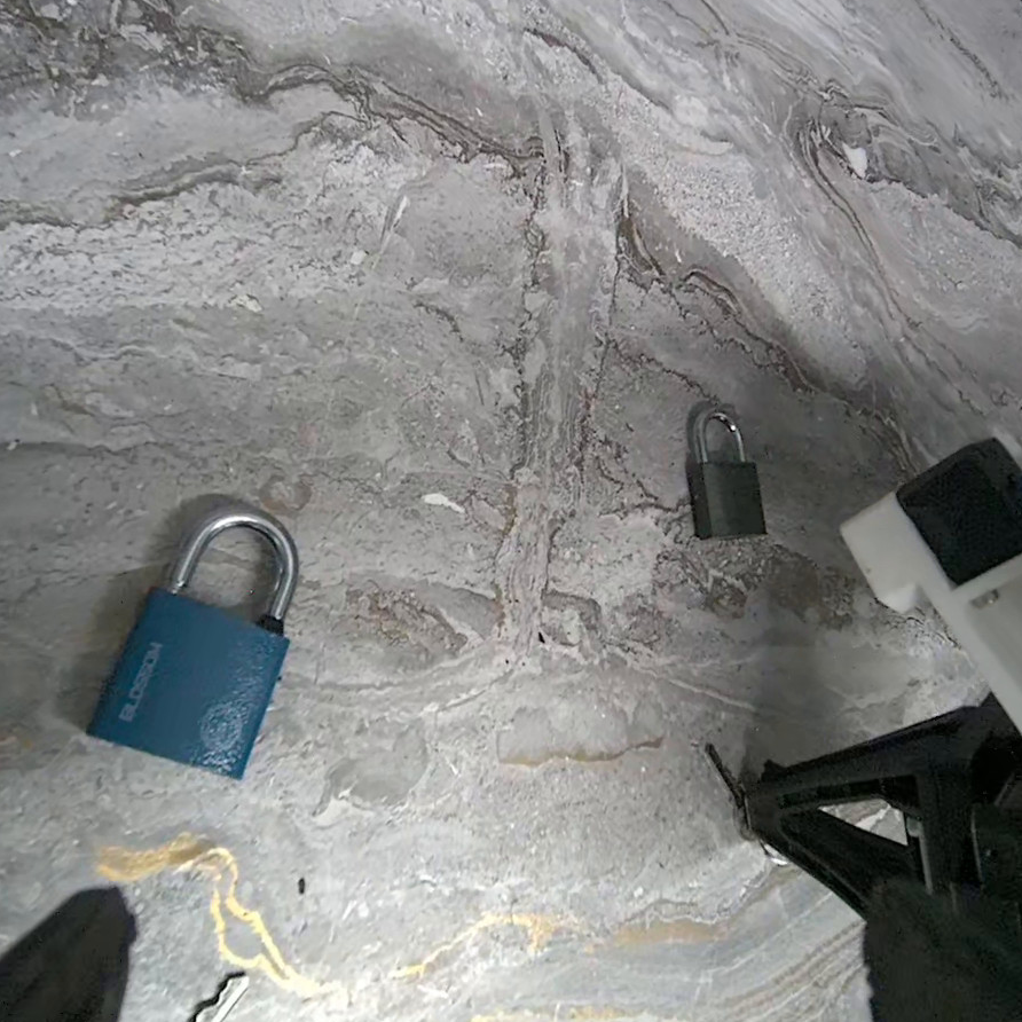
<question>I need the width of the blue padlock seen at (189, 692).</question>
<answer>3.5 cm</answer>
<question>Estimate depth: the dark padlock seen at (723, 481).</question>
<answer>30.6 cm</answer>
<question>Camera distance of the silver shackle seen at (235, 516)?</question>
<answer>20.8 cm</answer>
